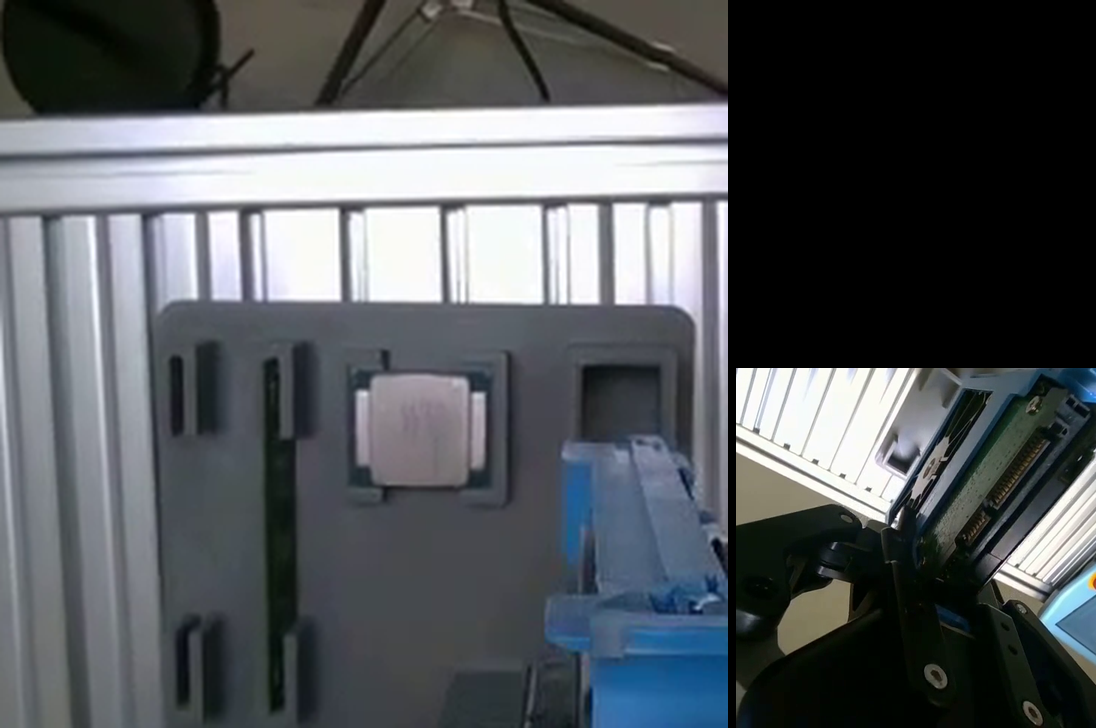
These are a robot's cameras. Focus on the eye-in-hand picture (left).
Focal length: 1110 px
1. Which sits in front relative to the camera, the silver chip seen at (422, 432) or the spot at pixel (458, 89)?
the silver chip seen at (422, 432)
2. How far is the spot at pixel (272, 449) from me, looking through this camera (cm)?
42.3 centimeters
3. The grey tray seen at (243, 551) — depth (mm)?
449 millimeters
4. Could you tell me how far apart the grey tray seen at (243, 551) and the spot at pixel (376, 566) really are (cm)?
5.2 centimeters
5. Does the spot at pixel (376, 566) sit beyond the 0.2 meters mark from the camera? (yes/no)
yes
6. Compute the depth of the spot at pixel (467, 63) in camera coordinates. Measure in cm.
117.8 centimeters
